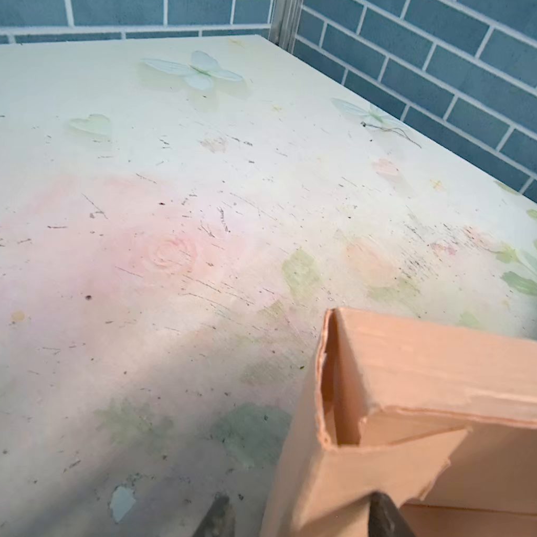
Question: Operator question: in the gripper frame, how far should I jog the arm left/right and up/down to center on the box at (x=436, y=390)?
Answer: Right 3.5cm, up 3.1cm

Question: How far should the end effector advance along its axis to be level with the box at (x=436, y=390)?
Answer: 0.7cm

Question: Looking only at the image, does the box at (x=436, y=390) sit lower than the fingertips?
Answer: No

